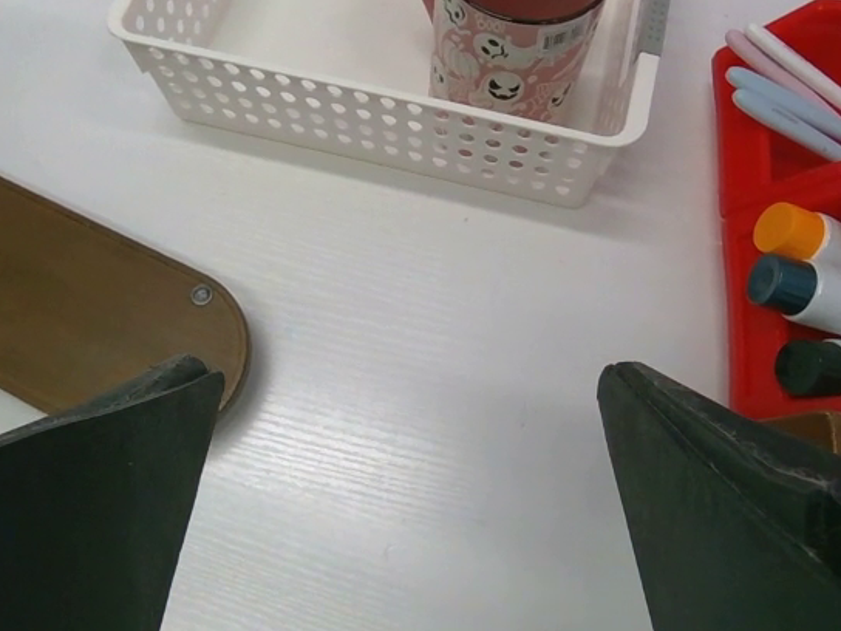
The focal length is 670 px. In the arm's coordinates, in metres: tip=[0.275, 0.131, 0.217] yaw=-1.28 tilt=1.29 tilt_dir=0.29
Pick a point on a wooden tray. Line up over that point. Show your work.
Wooden tray: at (44, 300)
Going straight down, the gripper lands at: (417, 494)
Error right in the picture ≈ -0.202 m
Error up in the picture ≈ 0.096 m
Picture right, in the arm's axes = (cos(yaw), sin(yaw)) = (cos(-1.28), sin(-1.28)) = (0.287, -0.958)
Picture up, in the arm's axes = (-sin(yaw), cos(yaw)) = (0.958, 0.287)
Move = error right · picture right + error up · picture up = -0.202 · (0.287, -0.958) + 0.096 · (0.958, 0.287) = (0.034, 0.221) m
Goal = tip + move = (0.275, 0.131) + (0.034, 0.221) = (0.309, 0.352) m
Length of the move = √(0.034² + 0.221²) = 0.224 m
Lined up before the move (within 0.02 m)? 0.224 ≥ 0.02, so no
